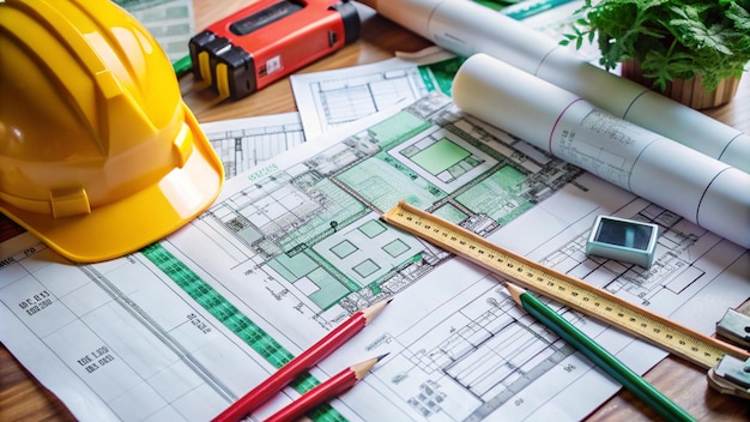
**Question:** Between the wooden planter pot and the wooden ruler, which object is physically bigger?
A) the wooden planter pot
B) the wooden ruler
**Answer:** B

**Question:** Say the depth of the wooden planter pot.
A) 1.23 m
B) 4.21 m
C) 0.67 m
D) 2.28 m
**Answer:** A

**Question:** which one is more distant the blueprint paper at column 366, row 89 or the wooden ruler
A) the blueprint paper
B) the wooden ruler
**Answer:** A

**Question:** how far between the wooden planter pot at column 687, row 89 and the wooden ruler at column 566, row 288
A) 0.46 m
B) 0.25 m
C) 0.14 m
D) 0.83 m
**Answer:** B

